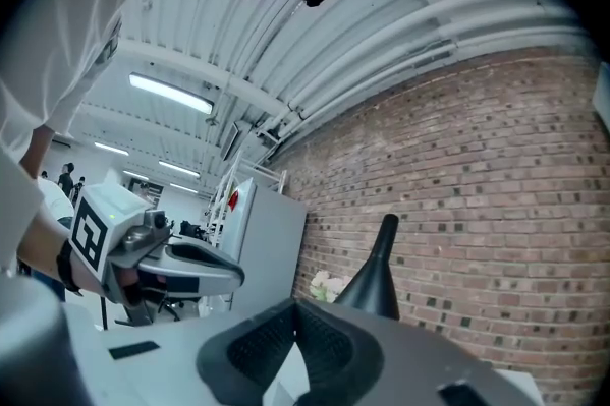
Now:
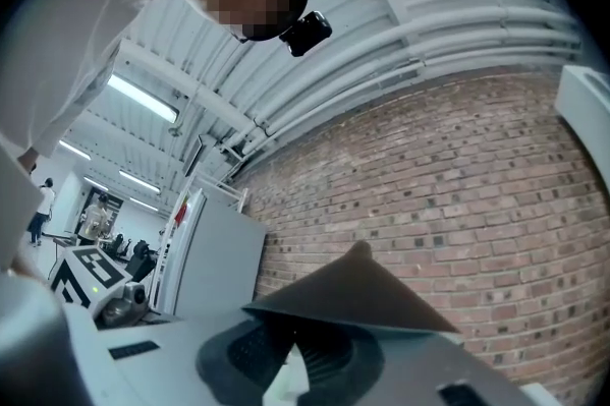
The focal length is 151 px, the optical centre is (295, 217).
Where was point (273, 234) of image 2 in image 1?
[313, 213]
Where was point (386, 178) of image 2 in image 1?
[418, 165]
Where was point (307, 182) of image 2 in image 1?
[343, 165]
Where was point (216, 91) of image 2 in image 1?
[246, 78]
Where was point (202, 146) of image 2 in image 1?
[238, 131]
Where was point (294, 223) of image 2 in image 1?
[333, 204]
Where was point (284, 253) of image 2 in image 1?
[324, 231]
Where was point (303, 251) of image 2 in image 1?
[341, 229]
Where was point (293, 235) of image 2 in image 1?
[332, 215]
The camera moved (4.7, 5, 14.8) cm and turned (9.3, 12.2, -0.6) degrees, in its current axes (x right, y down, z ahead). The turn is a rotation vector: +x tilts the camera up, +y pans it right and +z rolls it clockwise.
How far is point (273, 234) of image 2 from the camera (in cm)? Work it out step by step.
Same point in image 1: (313, 213)
Lens distortion: small
With the camera's turn undone = (313, 213) rotated by (-9.3, -12.2, 0.6) degrees = (281, 238)
Disparity in x = 281 − 273 = 8 px, too small to triangulate
Estimated depth ≈ 120.4 cm
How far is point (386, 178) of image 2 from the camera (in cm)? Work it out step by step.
Same point in image 1: (418, 165)
Lens distortion: too large to triangulate
Estimated depth ≈ 74.8 cm
